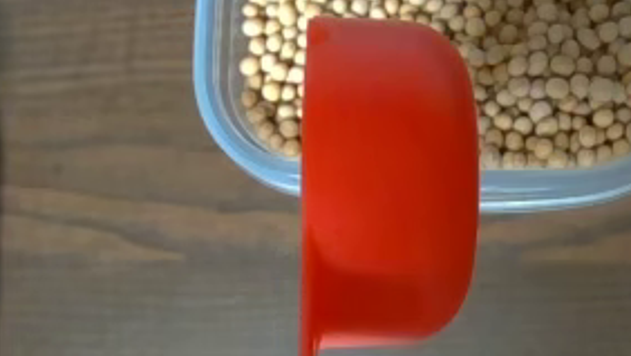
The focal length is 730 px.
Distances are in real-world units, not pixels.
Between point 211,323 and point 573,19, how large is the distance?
182 millimetres

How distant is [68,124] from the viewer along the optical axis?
1.100 feet

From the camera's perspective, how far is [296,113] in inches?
9.67

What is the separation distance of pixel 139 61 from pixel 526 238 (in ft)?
0.603

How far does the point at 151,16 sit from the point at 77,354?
0.156 m

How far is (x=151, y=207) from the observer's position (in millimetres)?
319

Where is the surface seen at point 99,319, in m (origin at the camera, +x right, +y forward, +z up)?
(-0.096, 0.319, -0.063)

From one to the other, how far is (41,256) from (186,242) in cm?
7.3

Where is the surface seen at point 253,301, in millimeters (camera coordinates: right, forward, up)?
(-26, 302, -52)

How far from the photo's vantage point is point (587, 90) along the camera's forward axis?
22.8cm

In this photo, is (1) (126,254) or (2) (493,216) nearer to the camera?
(2) (493,216)

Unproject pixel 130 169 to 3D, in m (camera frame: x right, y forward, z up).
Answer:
(-0.082, 0.324, 0.004)

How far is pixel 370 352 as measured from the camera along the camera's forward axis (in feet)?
0.939

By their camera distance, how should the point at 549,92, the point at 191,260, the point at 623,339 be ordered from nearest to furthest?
the point at 549,92, the point at 623,339, the point at 191,260

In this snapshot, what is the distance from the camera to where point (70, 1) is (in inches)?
13.50

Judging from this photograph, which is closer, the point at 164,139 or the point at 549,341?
the point at 549,341

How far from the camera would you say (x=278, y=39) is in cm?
24.8

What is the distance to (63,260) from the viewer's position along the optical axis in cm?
32.7

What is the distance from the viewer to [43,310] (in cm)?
32.6

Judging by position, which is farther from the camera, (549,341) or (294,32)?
(549,341)

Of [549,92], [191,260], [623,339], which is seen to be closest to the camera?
[549,92]

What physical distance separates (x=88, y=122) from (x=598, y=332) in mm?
234

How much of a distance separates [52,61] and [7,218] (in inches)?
3.01
